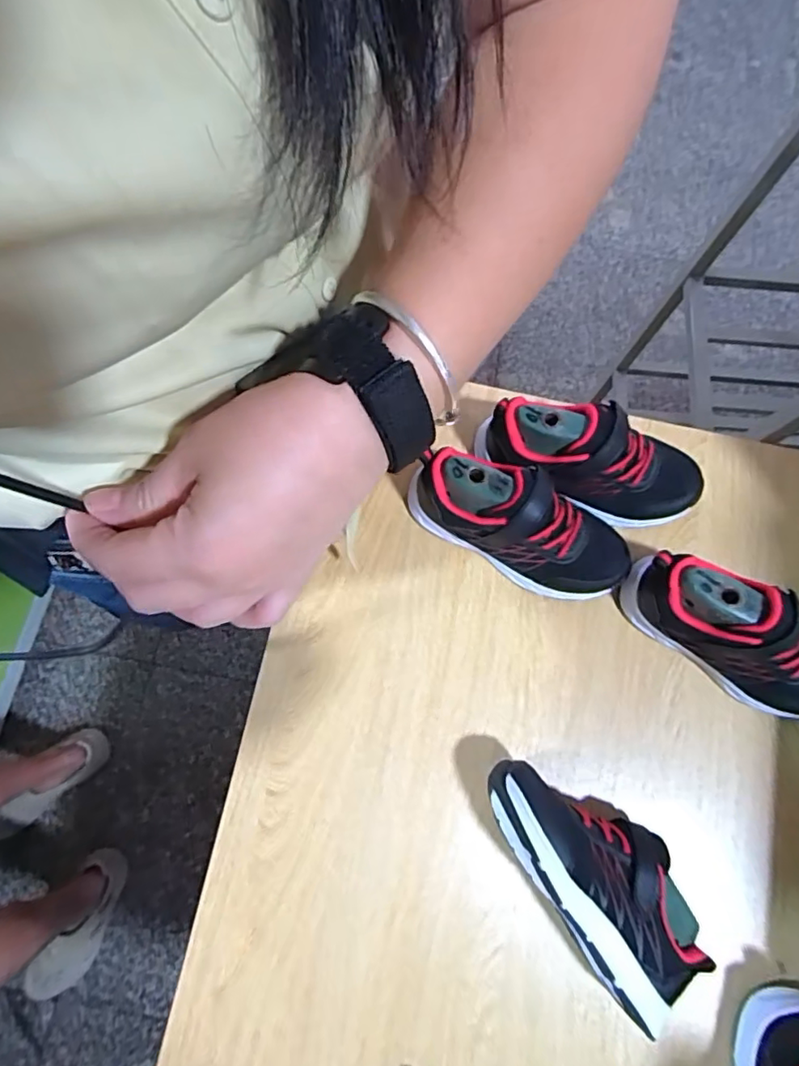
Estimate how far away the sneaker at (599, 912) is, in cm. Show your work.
Opposite edges: (494, 766), (667, 1018)
Real span parallel to the image plane ~ 21.8 cm
Apparent span = sqrt((667 - 494)**2 + (1018 - 766)**2) = 306 px
Focal length ~ 580 px
Depth = focal length * real span / apparent span = 580 * 21.8 / 306 = 41.3 cm
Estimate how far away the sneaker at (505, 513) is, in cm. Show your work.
Opposite edges: (421, 463), (620, 583)
Real span parallel to the image plane ~ 18.7 cm
Apparent span = sqrt((620 - 421)**2 + (583 - 463)**2) = 232 px
Depth = focal length * real span / apparent span = 580 * 18.7 / 232 = 46.8 cm
